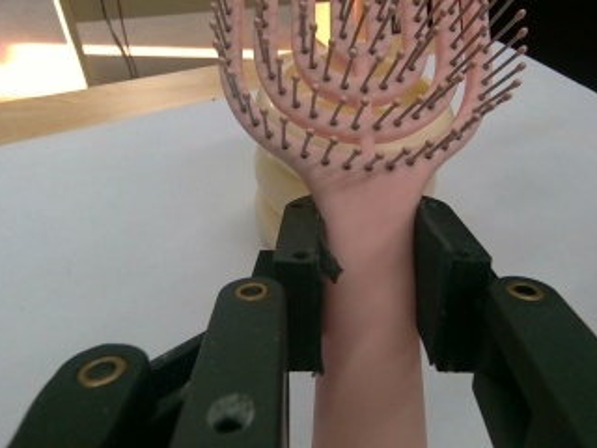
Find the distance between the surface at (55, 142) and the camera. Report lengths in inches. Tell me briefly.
12.3 inches, roughly.
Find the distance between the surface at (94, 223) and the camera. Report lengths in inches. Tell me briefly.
10.3 inches, roughly.
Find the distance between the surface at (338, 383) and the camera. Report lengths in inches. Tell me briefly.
3.3 inches, roughly.
